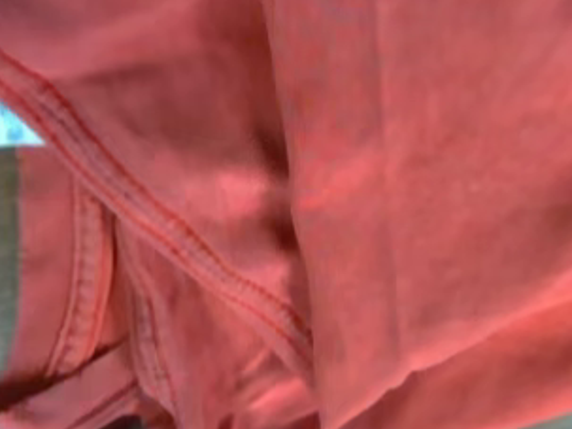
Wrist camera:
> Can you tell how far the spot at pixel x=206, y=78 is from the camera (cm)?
15.5 cm
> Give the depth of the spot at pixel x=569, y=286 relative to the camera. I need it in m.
0.160 m
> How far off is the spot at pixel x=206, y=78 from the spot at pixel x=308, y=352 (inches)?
3.2 in
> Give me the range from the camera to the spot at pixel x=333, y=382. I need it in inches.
6.6 in
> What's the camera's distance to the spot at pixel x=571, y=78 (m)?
0.143 m
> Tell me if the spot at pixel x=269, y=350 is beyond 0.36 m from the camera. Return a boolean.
false
